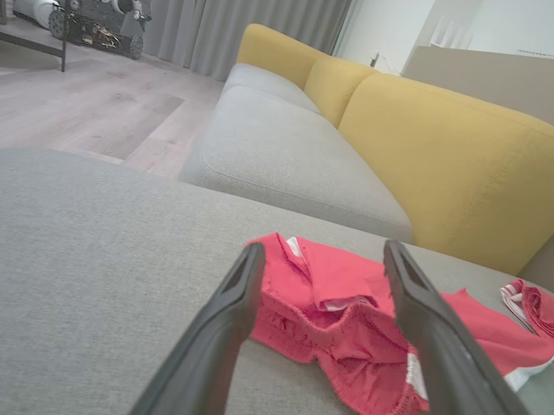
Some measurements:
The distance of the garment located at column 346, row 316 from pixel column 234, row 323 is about seven inches.
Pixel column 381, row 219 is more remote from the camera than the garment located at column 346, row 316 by nineteen inches.
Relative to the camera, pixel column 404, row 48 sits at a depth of seventy-one inches.
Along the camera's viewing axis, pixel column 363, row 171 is thirty-five inches out.
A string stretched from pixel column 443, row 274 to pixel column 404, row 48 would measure seventy-one inches.
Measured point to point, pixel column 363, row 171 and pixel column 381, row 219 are ten inches apart.
